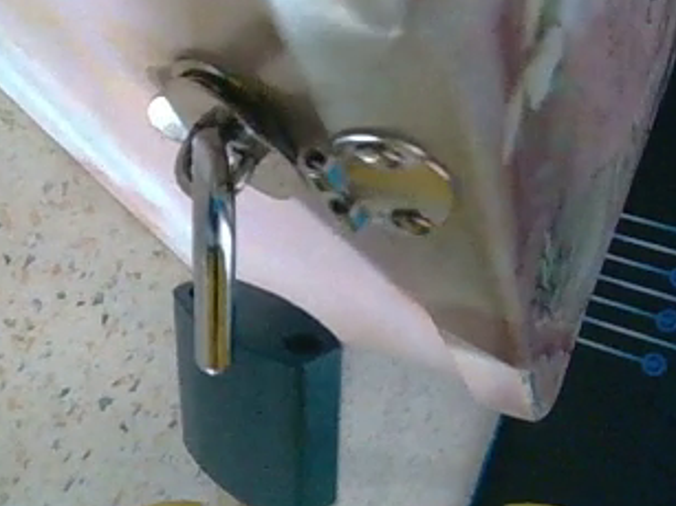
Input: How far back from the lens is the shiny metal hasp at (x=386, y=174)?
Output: 9.4 centimeters
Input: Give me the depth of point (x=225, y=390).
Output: 10.4 centimeters
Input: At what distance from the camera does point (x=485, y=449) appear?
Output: 62.2 centimeters
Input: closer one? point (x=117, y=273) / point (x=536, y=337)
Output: Point (x=536, y=337)
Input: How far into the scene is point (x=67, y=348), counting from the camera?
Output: 17.1 centimeters
